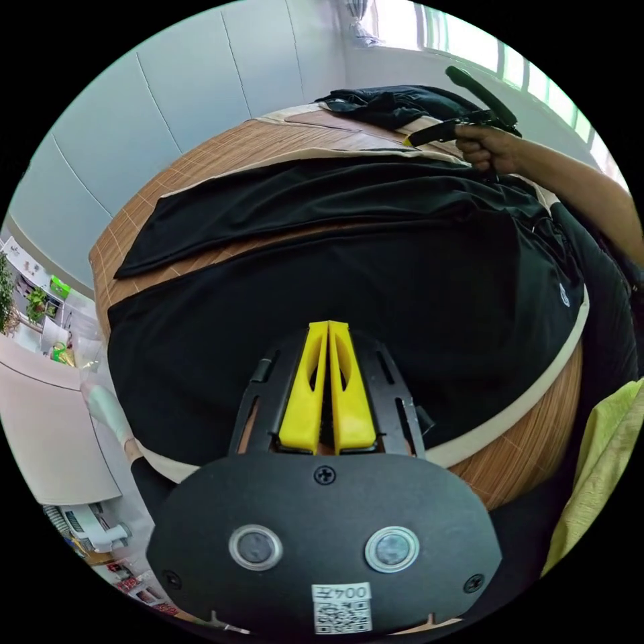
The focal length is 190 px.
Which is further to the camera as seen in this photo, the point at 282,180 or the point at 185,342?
the point at 282,180

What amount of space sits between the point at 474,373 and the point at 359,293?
166 mm

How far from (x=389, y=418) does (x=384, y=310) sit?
152 mm

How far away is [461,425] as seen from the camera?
157 mm

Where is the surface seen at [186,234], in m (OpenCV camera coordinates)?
(-0.249, -0.167, 0.261)

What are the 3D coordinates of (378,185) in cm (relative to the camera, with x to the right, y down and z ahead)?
(9.3, -24.6, 26.6)

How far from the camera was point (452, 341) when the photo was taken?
0.615ft

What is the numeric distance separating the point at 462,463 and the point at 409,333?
17.6 cm

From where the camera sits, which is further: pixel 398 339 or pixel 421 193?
pixel 421 193

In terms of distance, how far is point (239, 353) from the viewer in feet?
0.639

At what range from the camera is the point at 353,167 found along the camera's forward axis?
0.283 meters

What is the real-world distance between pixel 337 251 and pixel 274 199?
16.3cm

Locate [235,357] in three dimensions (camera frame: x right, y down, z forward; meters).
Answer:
(-0.099, 0.033, 0.194)

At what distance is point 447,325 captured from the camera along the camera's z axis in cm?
19.4

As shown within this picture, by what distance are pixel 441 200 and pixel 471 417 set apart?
0.338 meters

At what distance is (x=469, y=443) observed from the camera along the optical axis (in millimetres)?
148

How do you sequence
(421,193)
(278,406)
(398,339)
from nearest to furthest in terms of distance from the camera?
(278,406) < (398,339) < (421,193)

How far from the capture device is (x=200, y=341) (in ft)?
0.658

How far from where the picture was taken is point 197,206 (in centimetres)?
28.9

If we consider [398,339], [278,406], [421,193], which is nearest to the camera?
[278,406]

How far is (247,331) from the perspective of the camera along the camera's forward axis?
0.203m

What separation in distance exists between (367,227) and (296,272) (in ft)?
0.392

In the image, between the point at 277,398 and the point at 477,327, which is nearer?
the point at 277,398
